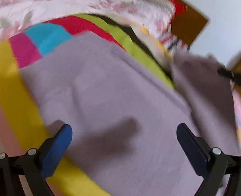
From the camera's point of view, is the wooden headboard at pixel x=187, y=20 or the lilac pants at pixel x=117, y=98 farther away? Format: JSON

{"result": "wooden headboard"}

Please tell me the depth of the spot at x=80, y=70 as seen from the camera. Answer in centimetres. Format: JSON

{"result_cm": 14.6}

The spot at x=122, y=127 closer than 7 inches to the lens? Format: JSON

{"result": true}

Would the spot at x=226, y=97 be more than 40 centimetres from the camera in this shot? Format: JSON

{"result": false}

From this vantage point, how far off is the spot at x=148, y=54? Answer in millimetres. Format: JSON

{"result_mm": 228}

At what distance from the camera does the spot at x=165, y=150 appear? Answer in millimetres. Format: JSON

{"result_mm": 131}

